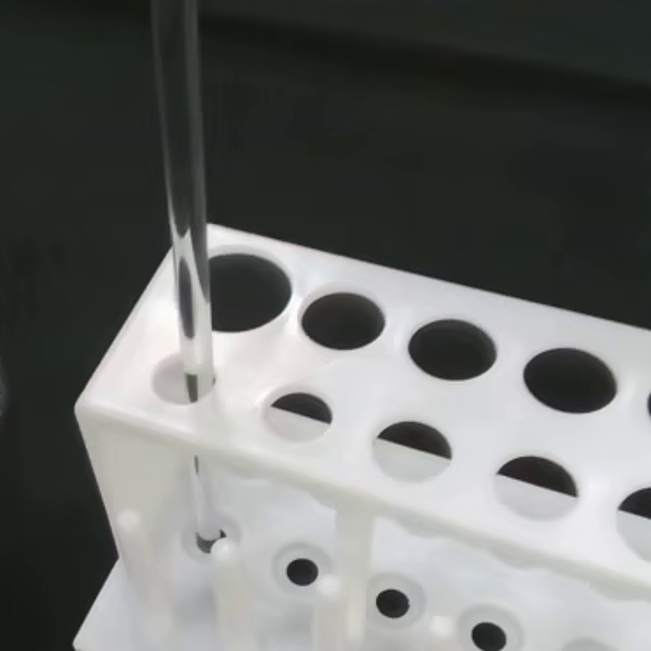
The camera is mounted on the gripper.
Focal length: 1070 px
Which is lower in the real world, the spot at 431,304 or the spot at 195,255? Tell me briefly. Of the spot at 431,304 and the spot at 195,255, the spot at 431,304 is lower.
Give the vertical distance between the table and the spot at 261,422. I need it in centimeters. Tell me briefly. The spot at 261,422 is 8.7 cm above the table.
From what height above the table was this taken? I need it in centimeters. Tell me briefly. The lens's height over the table is 29.7 cm.
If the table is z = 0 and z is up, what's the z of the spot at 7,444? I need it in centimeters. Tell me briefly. Relative to the table, the height of the spot at 7,444 is 0.0 cm.
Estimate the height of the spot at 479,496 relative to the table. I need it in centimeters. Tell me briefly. Relative to the table, the height of the spot at 479,496 is 8.8 cm.
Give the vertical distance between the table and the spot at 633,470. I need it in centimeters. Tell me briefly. Measured up from the table, the spot at 633,470 is at 8.8 cm.
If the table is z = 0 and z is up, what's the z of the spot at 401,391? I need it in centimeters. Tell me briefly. Relative to the table, the height of the spot at 401,391 is 8.7 cm.
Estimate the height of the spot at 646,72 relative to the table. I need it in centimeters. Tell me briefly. Relative to the table, the height of the spot at 646,72 is 0.0 cm.
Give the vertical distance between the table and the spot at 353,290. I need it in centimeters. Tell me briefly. The spot at 353,290 is 8.5 cm above the table.
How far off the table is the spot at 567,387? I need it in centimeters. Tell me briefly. Relative to the table, the height of the spot at 567,387 is 7.5 cm.
